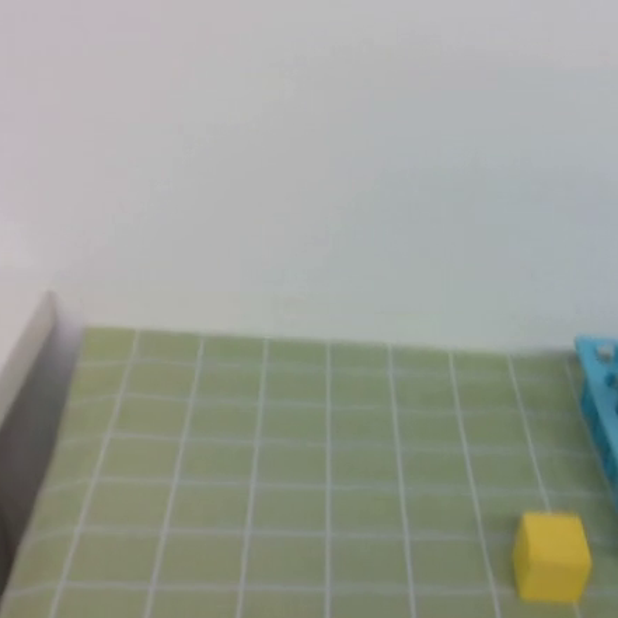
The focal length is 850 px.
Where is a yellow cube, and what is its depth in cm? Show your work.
Location: (551, 554)
Opposite edges: (552, 513), (552, 600)
Apparent size = 600 - 513 = 87 px
Actual size ≈ 5.2 cm
Distance from the camera = focal length · actual size / apparent size = 850 · 5.2 / 87 = 50.8 cm
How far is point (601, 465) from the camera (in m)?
0.65
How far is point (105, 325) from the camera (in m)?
0.73
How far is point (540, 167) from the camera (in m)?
0.66
